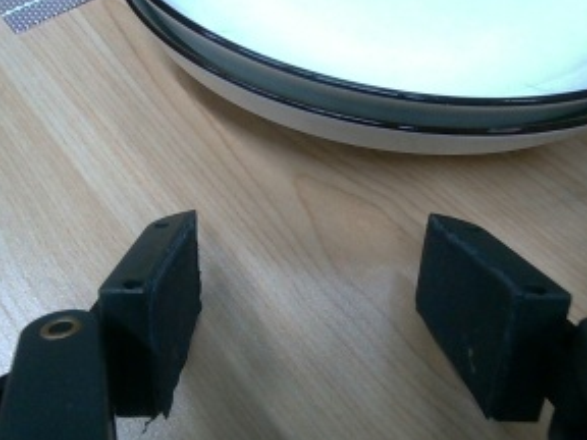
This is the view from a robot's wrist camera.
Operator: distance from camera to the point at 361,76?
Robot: The depth is 13.6 cm.
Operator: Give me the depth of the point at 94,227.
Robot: I'd say 11.5 cm.
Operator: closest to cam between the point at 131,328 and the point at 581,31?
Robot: That's the point at 131,328.
